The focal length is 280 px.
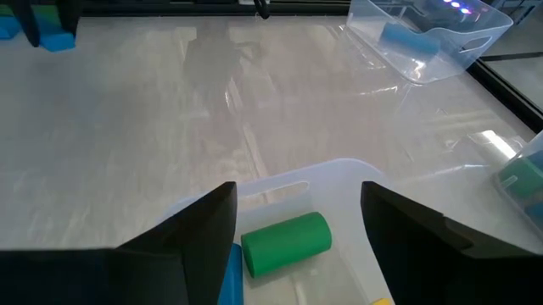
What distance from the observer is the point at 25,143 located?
0.244m

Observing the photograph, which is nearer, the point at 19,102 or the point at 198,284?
the point at 198,284

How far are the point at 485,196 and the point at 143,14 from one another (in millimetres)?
486

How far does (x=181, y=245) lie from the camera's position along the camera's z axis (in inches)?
2.36

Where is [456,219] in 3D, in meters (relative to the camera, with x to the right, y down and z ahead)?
(0.176, 0.064, 0.261)

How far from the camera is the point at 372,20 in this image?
42.1cm

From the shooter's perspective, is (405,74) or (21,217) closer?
(21,217)

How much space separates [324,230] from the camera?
19.8 cm

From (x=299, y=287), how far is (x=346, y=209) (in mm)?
83

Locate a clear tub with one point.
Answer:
(340,183)

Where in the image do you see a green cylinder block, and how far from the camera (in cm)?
(285, 242), 18.8 cm

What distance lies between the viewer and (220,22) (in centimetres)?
41.7

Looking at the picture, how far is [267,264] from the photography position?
0.183 metres

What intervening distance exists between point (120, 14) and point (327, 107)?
319mm

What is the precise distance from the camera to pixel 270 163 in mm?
270

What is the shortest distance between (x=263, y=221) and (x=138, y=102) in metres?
0.187

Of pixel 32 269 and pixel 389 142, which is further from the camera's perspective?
pixel 389 142

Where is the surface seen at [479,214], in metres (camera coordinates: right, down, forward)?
(0.204, 0.061, 0.267)

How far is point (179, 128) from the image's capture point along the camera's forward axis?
0.281 metres
